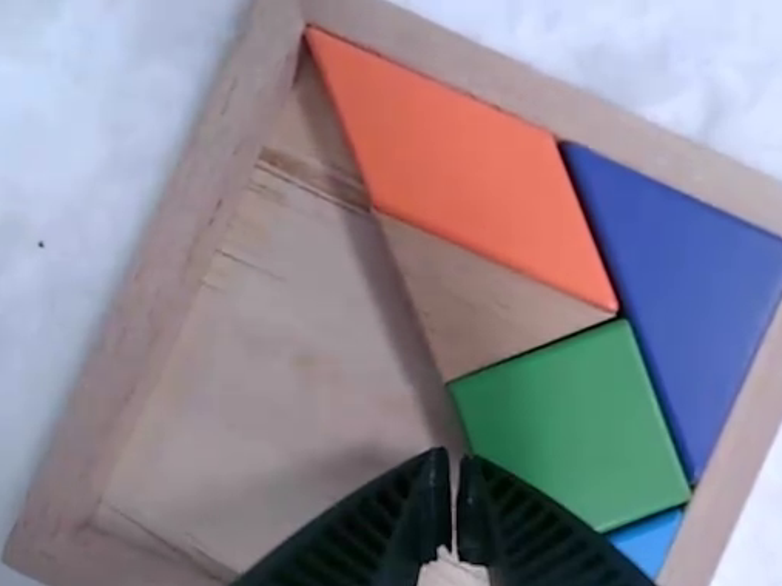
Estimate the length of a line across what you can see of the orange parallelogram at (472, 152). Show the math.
Real size ≈ 2.5 cm
Edges: (436, 235), (492, 107)
Size in the image = sqrt((492 - 436)^2 + (235 - 107)^2) = 140 px
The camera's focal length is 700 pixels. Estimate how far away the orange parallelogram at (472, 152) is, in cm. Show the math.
Distance = focal length * real size / size in the image = 700 * 2.5 / 140 = 12.5 cm
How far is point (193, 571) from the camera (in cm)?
13.4
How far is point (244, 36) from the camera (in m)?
0.13
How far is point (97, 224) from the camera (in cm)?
13.4
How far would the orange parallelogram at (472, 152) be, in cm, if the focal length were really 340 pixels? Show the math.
Distance = focal length * real size / size in the image = 340 * 2.5 / 140 = 6.1 cm
